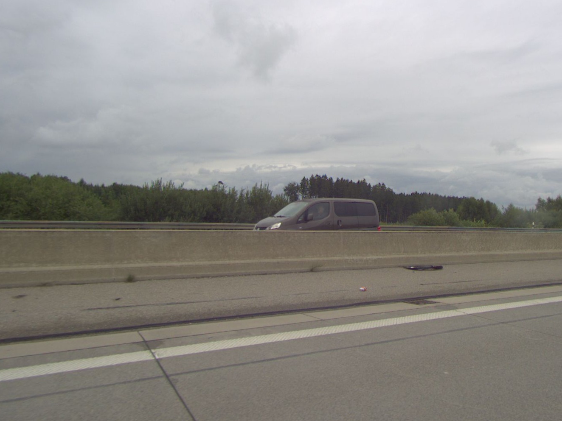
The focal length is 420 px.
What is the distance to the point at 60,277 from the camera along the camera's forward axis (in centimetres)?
724

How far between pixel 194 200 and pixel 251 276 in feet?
135

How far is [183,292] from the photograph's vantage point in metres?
7.12

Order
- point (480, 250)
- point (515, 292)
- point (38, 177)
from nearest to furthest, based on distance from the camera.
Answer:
point (515, 292)
point (480, 250)
point (38, 177)

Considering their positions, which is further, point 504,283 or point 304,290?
point 504,283

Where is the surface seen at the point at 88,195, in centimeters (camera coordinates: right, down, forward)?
(-2052, -154, 4620)

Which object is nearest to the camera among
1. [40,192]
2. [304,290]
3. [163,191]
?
[304,290]

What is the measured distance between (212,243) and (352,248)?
3547 mm

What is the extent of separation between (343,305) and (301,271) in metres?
2.25

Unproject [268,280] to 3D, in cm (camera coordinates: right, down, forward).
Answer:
(-23, 134, 830)

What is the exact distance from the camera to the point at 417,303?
7123mm

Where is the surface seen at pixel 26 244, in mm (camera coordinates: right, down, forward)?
(-4167, 549, 7148)

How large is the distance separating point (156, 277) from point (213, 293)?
1423 mm

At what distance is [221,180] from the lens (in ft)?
170

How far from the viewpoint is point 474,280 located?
952 cm

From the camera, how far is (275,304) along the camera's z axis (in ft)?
22.7

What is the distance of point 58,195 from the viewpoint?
4057 cm

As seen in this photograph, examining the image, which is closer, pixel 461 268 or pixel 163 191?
pixel 461 268

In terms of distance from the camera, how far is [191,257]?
327 inches

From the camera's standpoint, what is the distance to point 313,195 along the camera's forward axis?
59.2 m

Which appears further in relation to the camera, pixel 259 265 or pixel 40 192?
pixel 40 192

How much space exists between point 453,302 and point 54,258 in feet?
22.9

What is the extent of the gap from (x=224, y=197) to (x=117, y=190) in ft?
43.4
